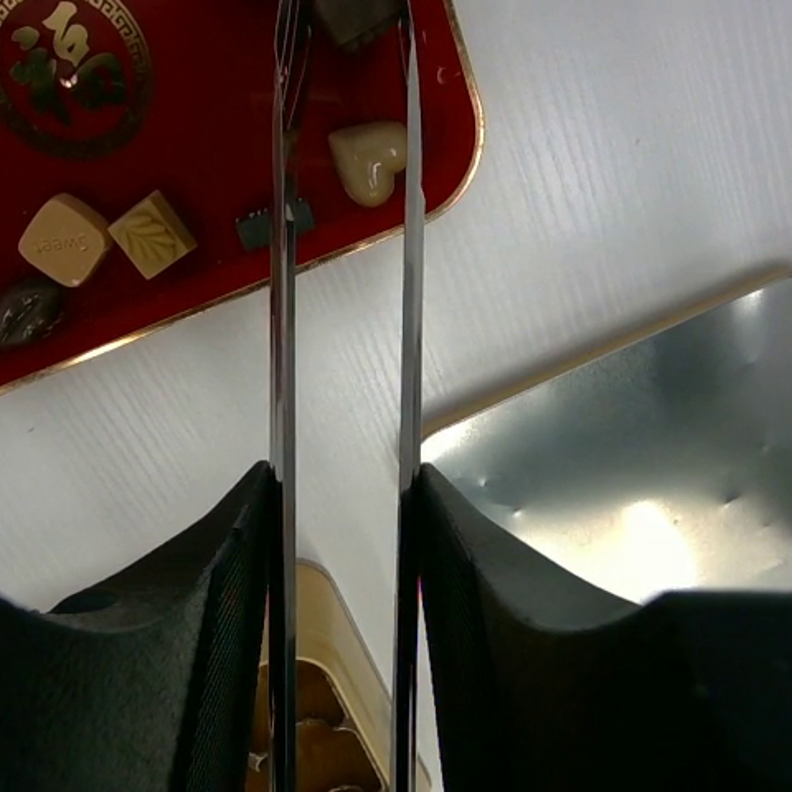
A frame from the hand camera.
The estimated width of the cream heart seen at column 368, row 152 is 0.9 inches.
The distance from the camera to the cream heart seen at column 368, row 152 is 8.4 inches.
